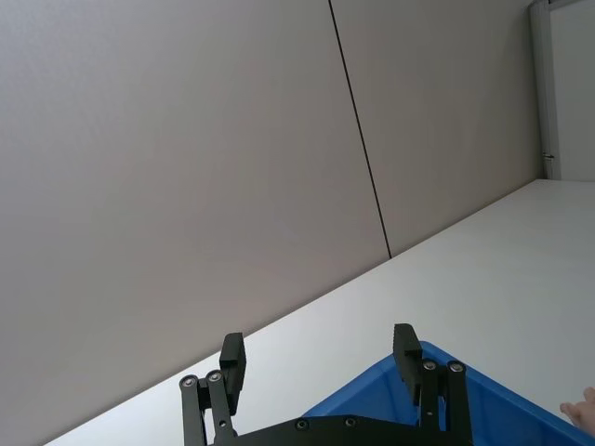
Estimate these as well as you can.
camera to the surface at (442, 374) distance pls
approximately 152 millimeters
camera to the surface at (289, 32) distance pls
approximately 518 millimeters
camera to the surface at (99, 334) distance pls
approximately 461 millimeters
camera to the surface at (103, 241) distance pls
approximately 450 millimeters
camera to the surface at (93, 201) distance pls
approximately 440 millimeters
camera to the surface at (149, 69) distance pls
approximately 447 millimeters
